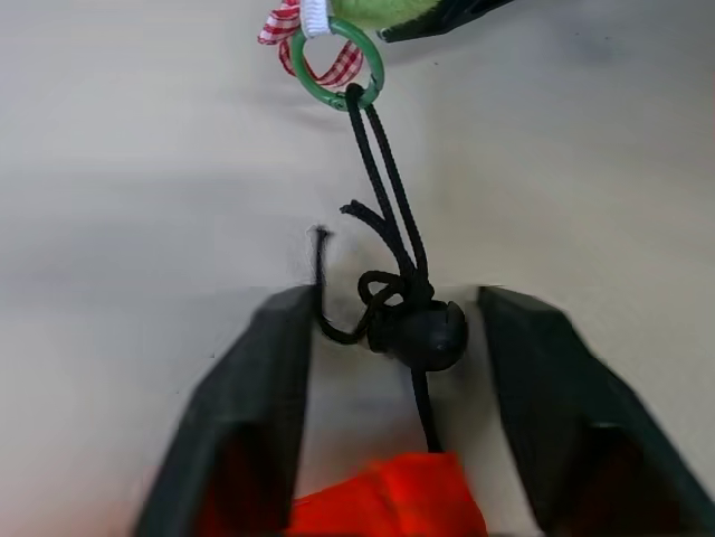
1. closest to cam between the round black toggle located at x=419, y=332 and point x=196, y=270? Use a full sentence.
Of the round black toggle located at x=419, y=332 and point x=196, y=270, the camera is closer to the round black toggle located at x=419, y=332.
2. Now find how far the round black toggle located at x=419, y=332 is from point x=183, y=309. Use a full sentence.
The straight-line distance between point x=183, y=309 and the round black toggle located at x=419, y=332 is 58 mm.
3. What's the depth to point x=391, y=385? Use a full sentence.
The range from the camera to point x=391, y=385 is 100 mm.
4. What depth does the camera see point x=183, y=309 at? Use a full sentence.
The depth of point x=183, y=309 is 108 mm.
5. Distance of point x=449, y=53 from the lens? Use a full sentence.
The camera sees point x=449, y=53 at a depth of 143 mm.
